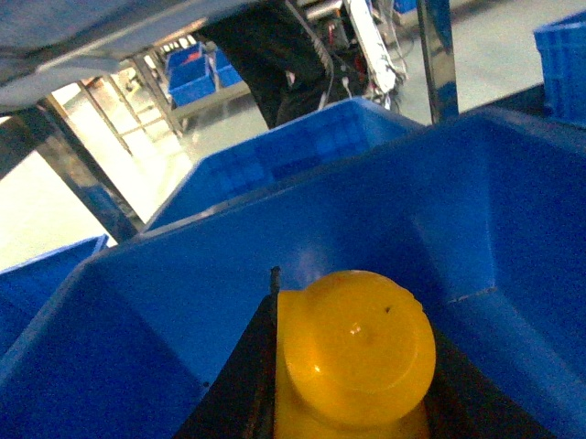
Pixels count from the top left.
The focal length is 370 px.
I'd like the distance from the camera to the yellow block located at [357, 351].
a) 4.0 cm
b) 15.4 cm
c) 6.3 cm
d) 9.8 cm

c

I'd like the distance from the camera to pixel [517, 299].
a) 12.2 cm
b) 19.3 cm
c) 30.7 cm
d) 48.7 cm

c

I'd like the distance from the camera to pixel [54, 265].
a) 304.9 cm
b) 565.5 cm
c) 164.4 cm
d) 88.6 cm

d

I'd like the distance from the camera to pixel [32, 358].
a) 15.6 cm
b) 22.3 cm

b

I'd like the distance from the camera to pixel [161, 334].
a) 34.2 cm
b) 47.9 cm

a

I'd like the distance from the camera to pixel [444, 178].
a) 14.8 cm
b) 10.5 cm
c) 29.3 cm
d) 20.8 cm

c

